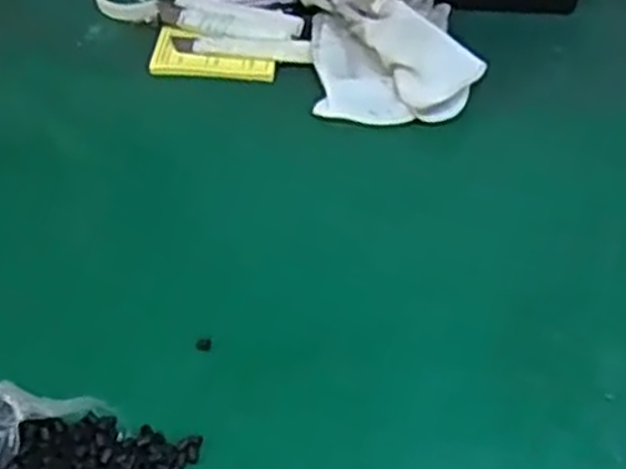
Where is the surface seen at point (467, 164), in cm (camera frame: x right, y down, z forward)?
(12.3, -5.4, 69.4)

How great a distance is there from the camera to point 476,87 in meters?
0.734

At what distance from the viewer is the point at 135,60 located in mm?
798

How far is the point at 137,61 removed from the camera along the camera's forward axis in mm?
798

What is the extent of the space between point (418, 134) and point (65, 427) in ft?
1.186

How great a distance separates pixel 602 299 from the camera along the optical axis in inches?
23.28

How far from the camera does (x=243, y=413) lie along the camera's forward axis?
541mm

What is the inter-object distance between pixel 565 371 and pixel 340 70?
0.330 m

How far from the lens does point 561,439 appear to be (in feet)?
1.684

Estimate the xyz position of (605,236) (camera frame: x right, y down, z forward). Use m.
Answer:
(0.223, 0.002, 0.652)

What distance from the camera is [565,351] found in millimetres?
554

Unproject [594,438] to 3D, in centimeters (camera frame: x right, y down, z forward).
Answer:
(17.2, 12.5, 51.3)

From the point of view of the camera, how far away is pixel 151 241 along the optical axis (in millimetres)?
633

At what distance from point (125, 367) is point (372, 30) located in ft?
1.219

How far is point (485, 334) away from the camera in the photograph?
1.870 ft

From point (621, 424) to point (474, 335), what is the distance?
0.110m

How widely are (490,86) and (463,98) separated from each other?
0.118 feet
